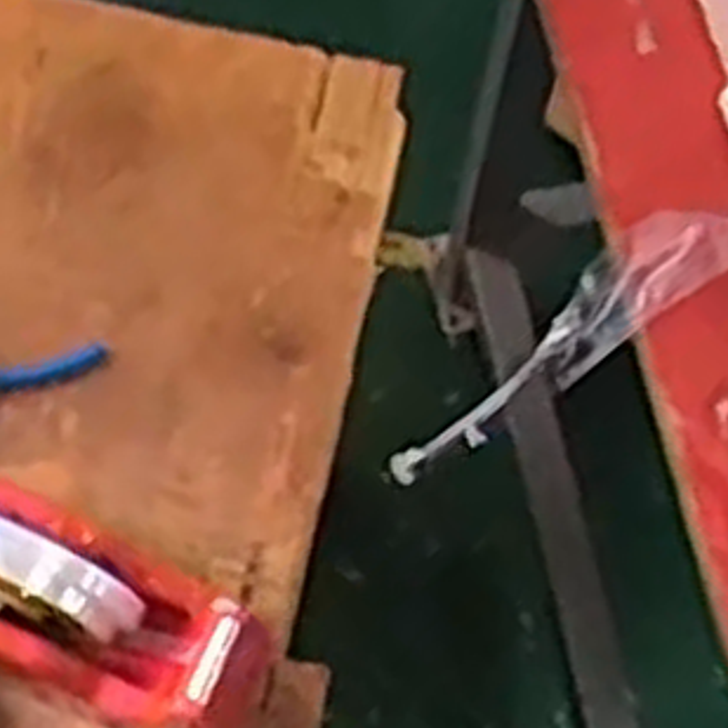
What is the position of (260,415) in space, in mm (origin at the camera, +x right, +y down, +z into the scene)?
(-51, 25, 845)

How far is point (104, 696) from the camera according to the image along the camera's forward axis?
755 millimetres

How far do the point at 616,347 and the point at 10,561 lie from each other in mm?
323

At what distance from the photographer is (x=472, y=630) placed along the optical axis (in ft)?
4.854

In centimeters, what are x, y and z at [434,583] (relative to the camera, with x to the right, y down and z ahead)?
(6.1, 18.8, 147.7)

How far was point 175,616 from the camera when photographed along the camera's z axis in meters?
0.762

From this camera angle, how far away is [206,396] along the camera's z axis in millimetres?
844

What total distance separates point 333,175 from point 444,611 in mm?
658

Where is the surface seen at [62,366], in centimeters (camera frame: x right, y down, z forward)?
(-14.8, 0.1, 84.4)

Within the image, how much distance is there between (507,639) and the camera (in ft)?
4.814

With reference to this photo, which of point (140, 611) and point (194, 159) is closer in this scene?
point (140, 611)

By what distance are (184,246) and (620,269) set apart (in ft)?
0.701

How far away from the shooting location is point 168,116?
0.886 meters

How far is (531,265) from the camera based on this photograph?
4.590 ft

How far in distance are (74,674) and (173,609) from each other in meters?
0.054

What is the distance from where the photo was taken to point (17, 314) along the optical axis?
86.5 centimetres

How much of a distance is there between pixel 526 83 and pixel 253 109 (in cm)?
37.4

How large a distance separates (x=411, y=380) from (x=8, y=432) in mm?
697

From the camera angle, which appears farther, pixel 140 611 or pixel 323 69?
pixel 323 69

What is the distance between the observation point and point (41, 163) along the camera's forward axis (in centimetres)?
87.8
